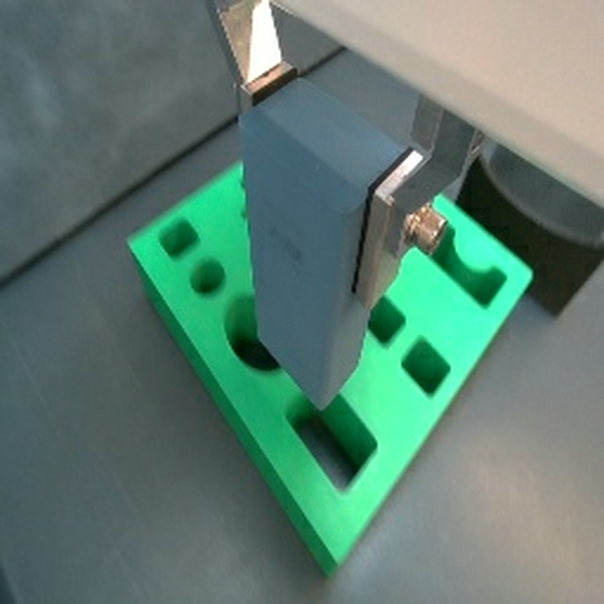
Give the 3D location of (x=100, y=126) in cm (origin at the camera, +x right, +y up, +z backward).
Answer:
(-18.8, 13.0, -35.5)

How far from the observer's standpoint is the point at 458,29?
2.46 inches

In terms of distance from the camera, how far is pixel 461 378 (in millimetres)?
247

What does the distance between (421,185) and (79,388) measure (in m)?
0.282

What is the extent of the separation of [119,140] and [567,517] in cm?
44.9

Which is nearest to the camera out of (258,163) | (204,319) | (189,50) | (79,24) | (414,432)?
(258,163)

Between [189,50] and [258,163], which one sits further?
[189,50]

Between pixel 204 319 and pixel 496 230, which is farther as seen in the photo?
pixel 496 230

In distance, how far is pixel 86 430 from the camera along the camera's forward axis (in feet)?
0.887

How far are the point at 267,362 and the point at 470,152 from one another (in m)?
0.224

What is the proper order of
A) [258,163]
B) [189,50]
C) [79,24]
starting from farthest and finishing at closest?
[189,50]
[79,24]
[258,163]

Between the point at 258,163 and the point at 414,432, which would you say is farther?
the point at 414,432

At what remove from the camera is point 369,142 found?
121 millimetres

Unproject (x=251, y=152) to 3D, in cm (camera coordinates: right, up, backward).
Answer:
(-1.5, 4.0, -13.0)

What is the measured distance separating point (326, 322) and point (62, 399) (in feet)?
0.782

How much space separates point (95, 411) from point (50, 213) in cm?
15.6

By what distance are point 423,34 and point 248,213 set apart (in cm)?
9.5

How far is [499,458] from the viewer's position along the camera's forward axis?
273 mm

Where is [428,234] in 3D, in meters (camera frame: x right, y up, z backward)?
(0.040, 0.016, -0.111)

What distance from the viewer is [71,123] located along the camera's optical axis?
0.340 metres

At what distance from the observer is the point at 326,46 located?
1.679ft

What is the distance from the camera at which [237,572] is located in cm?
23.4

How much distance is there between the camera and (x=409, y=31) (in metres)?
0.069
